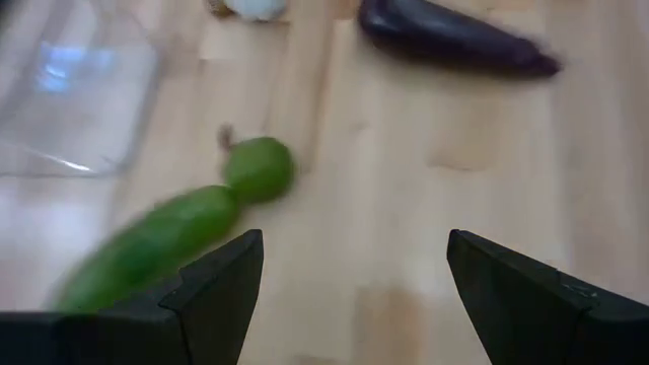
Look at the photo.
From the spot where the gripper fingertips meet, where is the cucumber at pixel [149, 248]? I want three numbers in cm, along the camera axes x right, y up, z backward. -13.2, -2.4, -11.4
